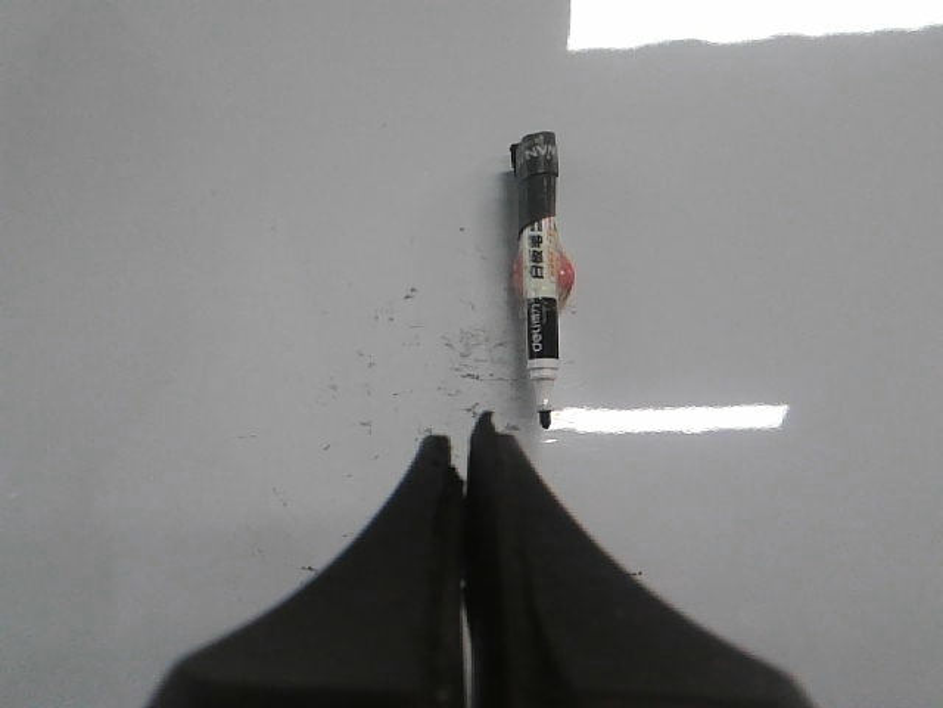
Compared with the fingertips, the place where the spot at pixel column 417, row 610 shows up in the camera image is lower.
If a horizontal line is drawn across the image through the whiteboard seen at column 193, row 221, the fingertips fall below it.
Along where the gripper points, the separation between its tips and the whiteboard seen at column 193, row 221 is 26.3 cm.
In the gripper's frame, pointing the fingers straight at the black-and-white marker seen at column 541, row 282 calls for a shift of 3.5 cm right and 2.5 cm down.
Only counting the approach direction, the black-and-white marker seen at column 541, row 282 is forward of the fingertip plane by 21.5 cm.
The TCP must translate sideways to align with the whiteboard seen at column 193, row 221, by 13.5 cm left.
